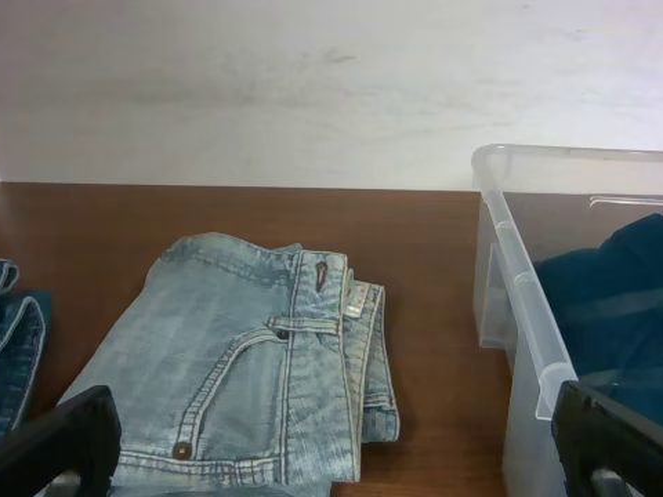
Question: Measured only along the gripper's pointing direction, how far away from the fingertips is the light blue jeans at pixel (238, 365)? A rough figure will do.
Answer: roughly 6 in

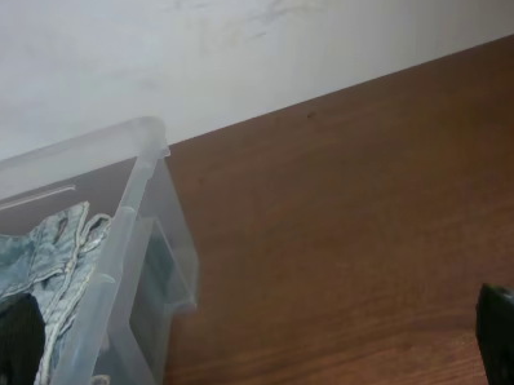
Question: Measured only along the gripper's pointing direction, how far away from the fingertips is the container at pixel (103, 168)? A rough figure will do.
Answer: roughly 10 in

